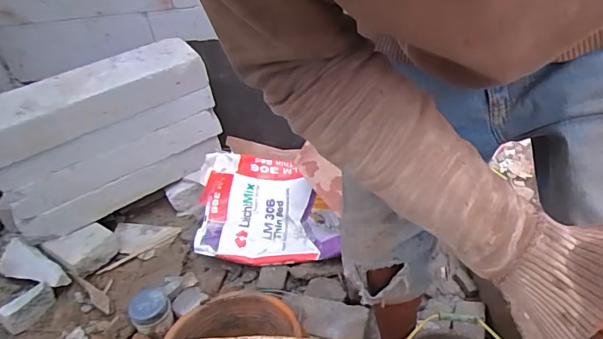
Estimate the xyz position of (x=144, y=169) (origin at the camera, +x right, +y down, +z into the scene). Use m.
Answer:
(-0.447, 0.000, 1.346)

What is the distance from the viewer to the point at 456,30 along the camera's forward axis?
24.6 centimetres

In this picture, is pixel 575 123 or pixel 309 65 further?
pixel 575 123

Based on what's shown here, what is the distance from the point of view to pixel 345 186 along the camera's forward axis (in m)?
0.662

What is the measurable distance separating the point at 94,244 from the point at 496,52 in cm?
127.1

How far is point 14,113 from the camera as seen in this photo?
3.619 feet

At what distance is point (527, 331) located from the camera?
0.904m

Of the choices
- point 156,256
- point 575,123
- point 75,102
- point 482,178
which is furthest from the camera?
point 156,256

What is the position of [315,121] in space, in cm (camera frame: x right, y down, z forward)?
(1.1, -3.7, 35.4)

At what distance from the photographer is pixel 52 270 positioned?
120.2cm

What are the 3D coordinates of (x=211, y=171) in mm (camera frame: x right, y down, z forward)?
(-266, 5, 1377)

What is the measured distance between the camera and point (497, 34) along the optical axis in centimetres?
24.9

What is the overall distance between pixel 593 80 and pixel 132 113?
110.6cm

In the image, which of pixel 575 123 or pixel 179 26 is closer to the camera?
pixel 575 123

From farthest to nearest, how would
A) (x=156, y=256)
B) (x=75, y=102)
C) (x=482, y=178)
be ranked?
(x=156, y=256) → (x=75, y=102) → (x=482, y=178)

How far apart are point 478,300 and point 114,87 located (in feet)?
3.546

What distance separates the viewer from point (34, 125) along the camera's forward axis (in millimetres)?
1097

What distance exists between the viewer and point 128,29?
1508 millimetres

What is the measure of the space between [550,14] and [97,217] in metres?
1.342

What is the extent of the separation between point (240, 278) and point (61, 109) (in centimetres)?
62.0

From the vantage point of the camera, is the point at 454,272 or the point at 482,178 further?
the point at 454,272

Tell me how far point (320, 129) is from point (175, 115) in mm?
1037

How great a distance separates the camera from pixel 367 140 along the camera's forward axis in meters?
0.337
